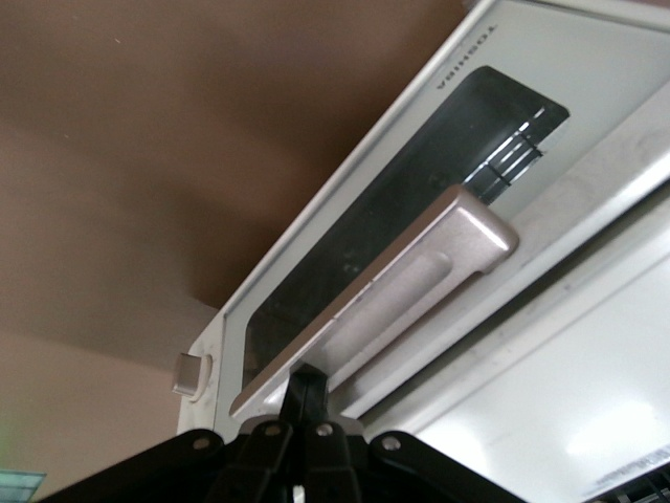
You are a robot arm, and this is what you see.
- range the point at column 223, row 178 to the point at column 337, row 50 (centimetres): 12
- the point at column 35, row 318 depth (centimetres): 34
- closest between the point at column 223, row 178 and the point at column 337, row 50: point at column 337, row 50
